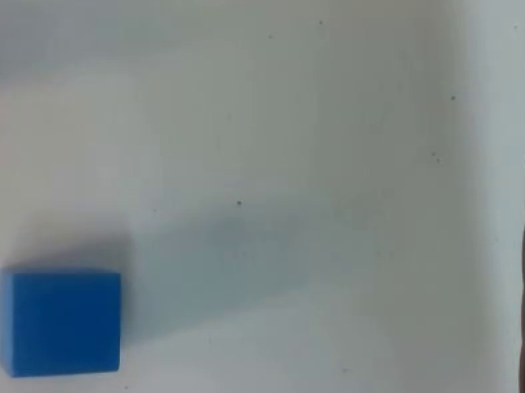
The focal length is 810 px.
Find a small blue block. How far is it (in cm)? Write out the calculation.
Position in the image: (59, 315)
Edge pixels: (0, 322), (120, 322)
Apparent size = 120 - 0 = 120 px
Actual size: about 3.2 cm
Depth = focal length * actual size / apparent size = 810 * 3.2 / 120 = 21.6 cm
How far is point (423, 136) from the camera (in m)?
0.313
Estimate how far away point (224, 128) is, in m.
0.276
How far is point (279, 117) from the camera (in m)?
0.285
